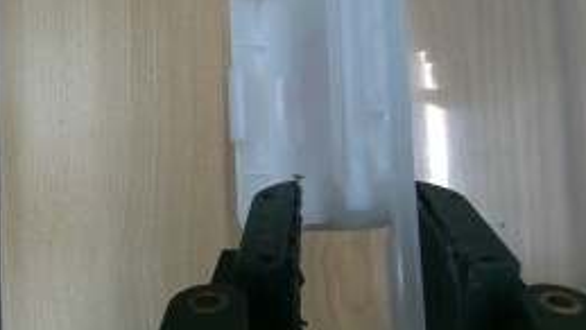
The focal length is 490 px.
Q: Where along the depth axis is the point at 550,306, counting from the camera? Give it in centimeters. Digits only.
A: 6.8
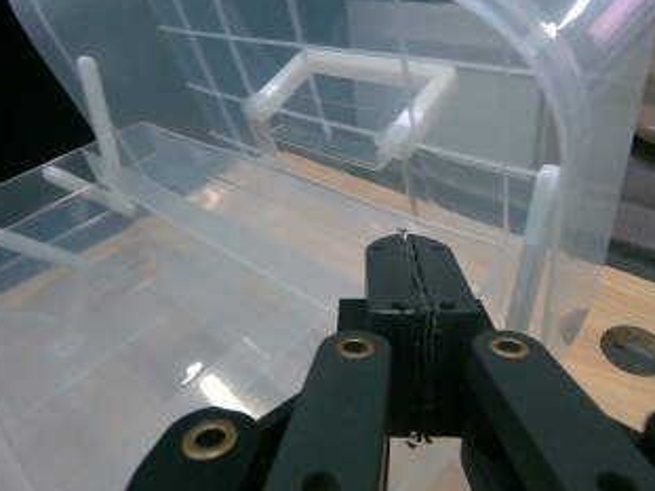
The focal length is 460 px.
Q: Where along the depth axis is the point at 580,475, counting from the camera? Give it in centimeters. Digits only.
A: 4.6
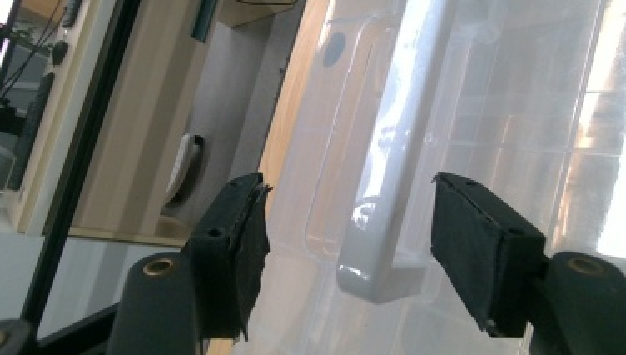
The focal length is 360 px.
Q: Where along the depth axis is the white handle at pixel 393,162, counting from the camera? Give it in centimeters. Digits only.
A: 9.9
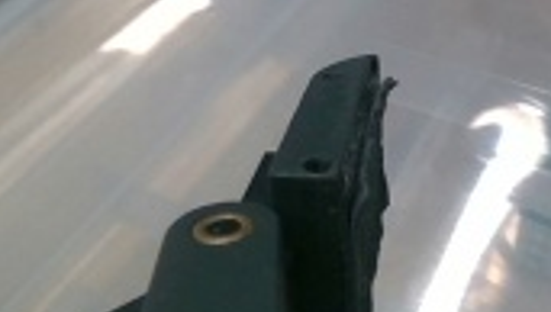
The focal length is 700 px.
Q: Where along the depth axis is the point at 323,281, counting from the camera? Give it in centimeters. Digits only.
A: 8.1
